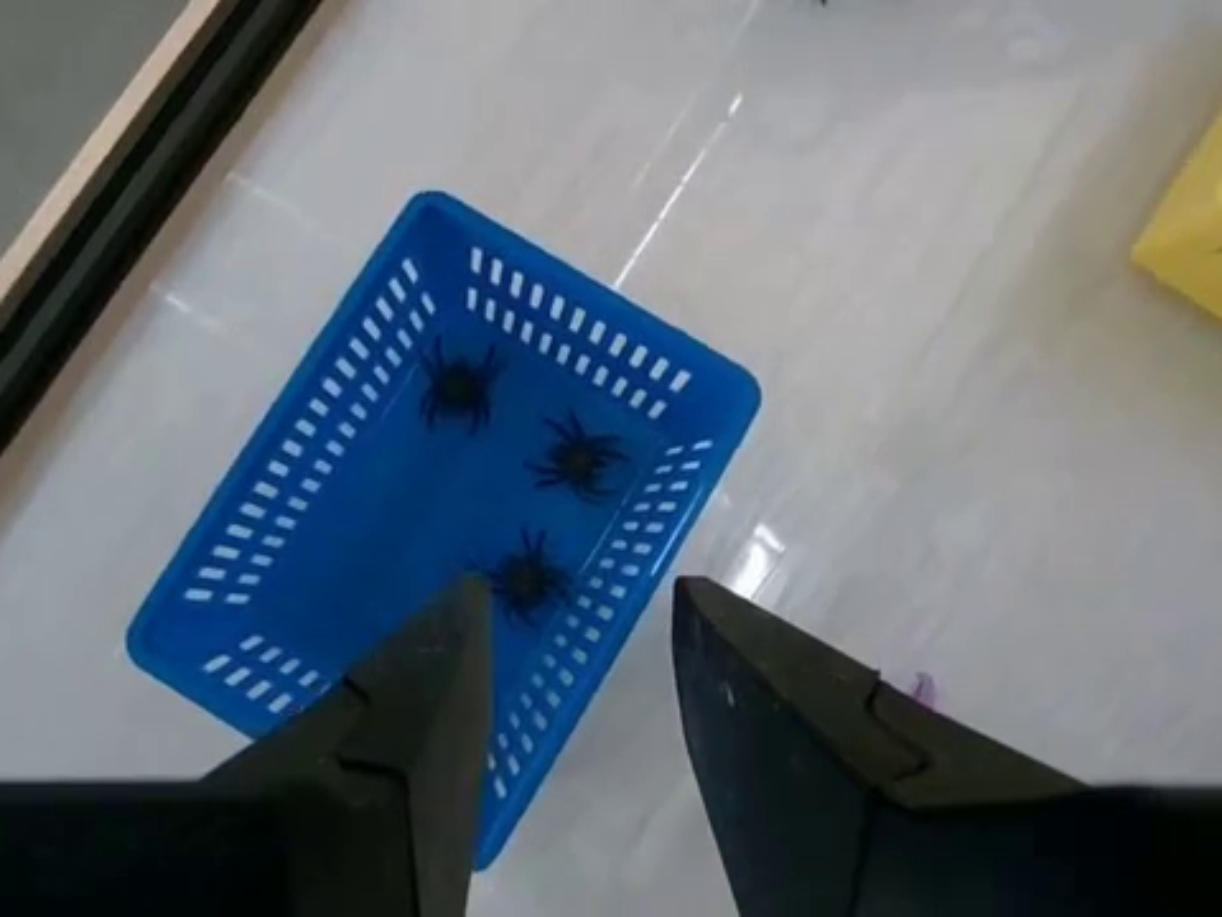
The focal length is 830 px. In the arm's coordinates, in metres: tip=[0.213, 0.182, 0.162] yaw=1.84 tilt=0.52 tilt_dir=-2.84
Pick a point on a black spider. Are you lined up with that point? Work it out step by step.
Black spider: at (462, 380)
Spot straight below the gripper: (555, 609)
Offset right in the picture ~ -0.030 m
Offset up in the picture ~ 0.076 m
Picture right, in the arm's axes = (cos(yaw), sin(yaw)) = (cos(1.84), sin(1.84)) = (-0.266, 0.964)
Picture up, in the arm's axes = (-sin(yaw), cos(yaw)) = (-0.964, -0.266)
Move = offset right * picture right + offset up * picture up = -0.030 * (-0.266, 0.964) + 0.076 * (-0.964, -0.266) = (-0.065, -0.049) m
Target = tip + move = (0.213, 0.182) + (-0.065, -0.049) = (0.148, 0.133) m
Length of the move = sqrt((-0.065)**2 + (-0.049)**2) = 0.081 m
Lined up (within 0.02 m)? 0.081 >= 0.02, so no
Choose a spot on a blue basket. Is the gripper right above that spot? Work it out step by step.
Blue basket: at (378, 500)
Spot straight below the gripper: (555, 609)
Offset right in the picture ~ -0.058 m
Offset up in the picture ~ 0.036 m
Picture right, in the arm's axes = (cos(yaw), sin(yaw)) = (cos(1.84), sin(1.84)) = (-0.266, 0.964)
Picture up, in the arm's axes = (-sin(yaw), cos(yaw)) = (-0.964, -0.266)
Move = offset right * picture right + offset up * picture up = -0.058 * (-0.266, 0.964) + 0.036 * (-0.964, -0.266) = (-0.019, -0.065) m
Target = tip + move = (0.213, 0.182) + (-0.019, -0.065) = (0.194, 0.117) m
Length of the move = sqrt((-0.019)**2 + (-0.065)**2) = 0.068 m
Lined up (within 0.02 m)? 0.068 >= 0.02, so no
